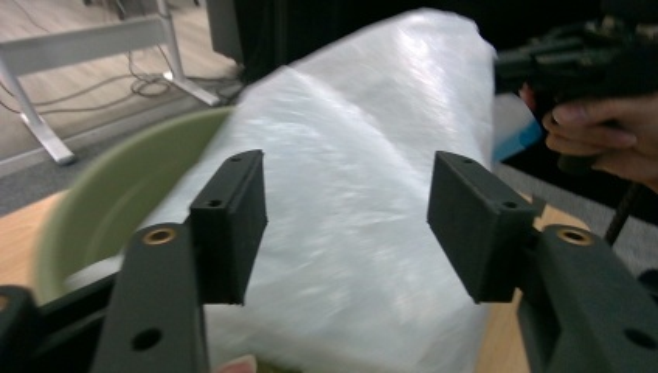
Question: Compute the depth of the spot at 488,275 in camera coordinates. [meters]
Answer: Approx. 0.08 metres.

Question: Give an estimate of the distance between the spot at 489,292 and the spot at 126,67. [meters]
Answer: Approx. 2.54 metres.

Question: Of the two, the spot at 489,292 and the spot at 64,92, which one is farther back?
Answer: The spot at 64,92.

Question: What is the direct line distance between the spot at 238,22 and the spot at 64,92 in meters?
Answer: Approx. 1.06 metres.

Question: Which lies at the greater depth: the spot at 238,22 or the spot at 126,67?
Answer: The spot at 126,67.

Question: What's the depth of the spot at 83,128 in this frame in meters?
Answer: Approx. 1.61 metres.

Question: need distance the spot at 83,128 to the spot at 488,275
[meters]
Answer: Approx. 1.98 metres.

